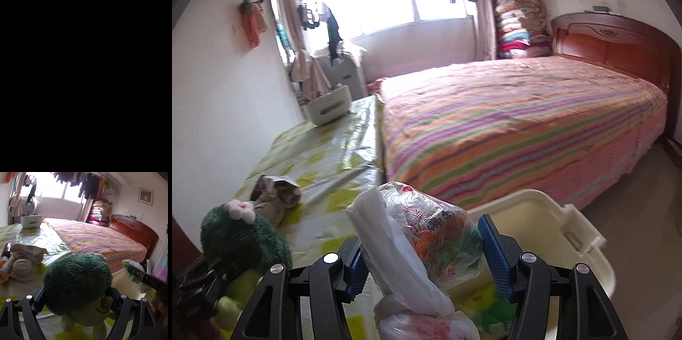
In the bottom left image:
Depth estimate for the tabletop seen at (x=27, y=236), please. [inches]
It's roughly 15.9 inches from the lens.

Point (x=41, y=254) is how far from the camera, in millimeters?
I'd estimate 206 millimeters.

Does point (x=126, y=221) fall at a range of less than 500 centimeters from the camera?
Yep.

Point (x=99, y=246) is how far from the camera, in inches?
Roughly 20.5 inches.

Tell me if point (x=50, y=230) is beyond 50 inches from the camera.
Nope.

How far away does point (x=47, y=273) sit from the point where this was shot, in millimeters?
Depth: 78 millimeters.

